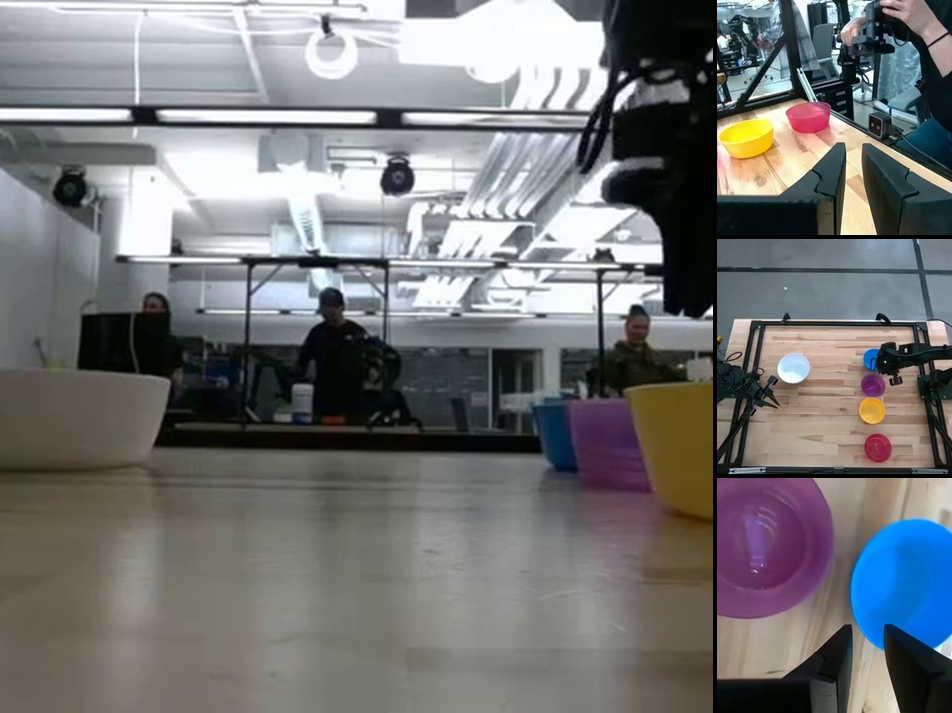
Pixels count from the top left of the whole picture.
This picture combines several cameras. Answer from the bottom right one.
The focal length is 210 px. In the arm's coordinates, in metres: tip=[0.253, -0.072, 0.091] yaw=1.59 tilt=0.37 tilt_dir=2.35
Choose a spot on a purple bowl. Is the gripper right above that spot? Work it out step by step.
Purple bowl: pixel (736, 543)
Going straight down, the gripper lands at: (833, 604)
Gap right in the picture ≈ -0.085 m
Gap up in the picture ≈ 0.057 m
Picture right, in the arm's axes = (cos(yaw), sin(yaw)) = (cos(1.59), sin(1.59)) = (-0.019, 1.000)
Picture up, in the arm's axes = (-sin(yaw), cos(yaw)) = (-1.000, -0.019)
Move = gap right × picture right + gap up × picture up = -0.085 × (-0.019, 1.000) + 0.057 × (-1.000, -0.019) = (-0.055, -0.086) m
Goal = tip + move = (0.253, -0.072) + (-0.055, -0.086) = (0.198, -0.158) m
Distance to move = √((-0.055)² + (-0.086)²) = 0.102 m
Lined up (within 0.02 m)? 0.102 ≥ 0.02, so no
